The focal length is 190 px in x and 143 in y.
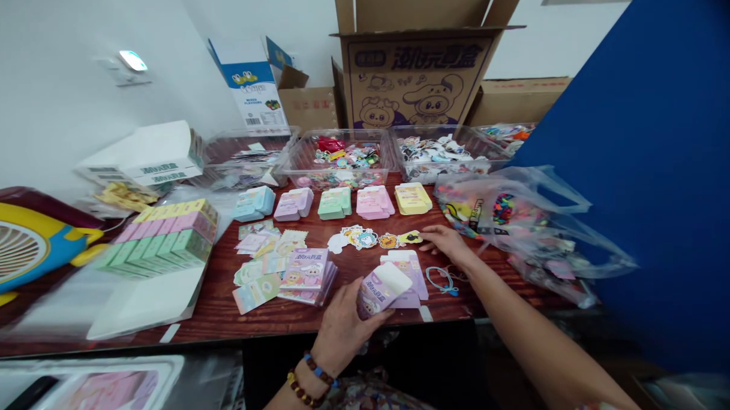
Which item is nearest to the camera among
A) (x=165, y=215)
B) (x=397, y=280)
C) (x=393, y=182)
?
(x=397, y=280)

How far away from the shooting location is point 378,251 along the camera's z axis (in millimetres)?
446

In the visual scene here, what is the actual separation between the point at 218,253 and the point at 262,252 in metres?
0.11

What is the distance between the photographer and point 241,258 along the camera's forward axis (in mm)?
433

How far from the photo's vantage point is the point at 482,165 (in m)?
0.65

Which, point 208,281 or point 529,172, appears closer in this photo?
point 208,281

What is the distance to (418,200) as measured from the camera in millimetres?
535

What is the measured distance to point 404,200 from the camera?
0.54 meters

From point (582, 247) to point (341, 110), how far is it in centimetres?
118.1

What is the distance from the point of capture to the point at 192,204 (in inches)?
18.39

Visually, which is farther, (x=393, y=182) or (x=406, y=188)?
(x=393, y=182)

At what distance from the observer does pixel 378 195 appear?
0.55 m

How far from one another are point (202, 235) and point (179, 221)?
0.209 feet

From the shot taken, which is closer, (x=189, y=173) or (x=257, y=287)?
(x=257, y=287)

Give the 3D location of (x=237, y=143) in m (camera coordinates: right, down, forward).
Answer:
(-0.586, -0.374, 0.855)

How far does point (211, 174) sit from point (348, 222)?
0.52 m

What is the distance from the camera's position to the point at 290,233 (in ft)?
1.62

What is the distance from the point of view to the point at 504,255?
17.15 inches

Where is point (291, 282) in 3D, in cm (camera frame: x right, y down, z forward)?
(-12.0, 16.8, 29.8)

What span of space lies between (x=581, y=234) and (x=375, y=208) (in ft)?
1.40

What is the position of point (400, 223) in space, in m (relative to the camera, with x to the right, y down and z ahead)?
(0.100, 0.069, 0.525)

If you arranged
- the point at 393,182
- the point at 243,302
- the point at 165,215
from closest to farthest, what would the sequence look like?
the point at 243,302 < the point at 165,215 < the point at 393,182

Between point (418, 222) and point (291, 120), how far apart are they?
2.996 feet
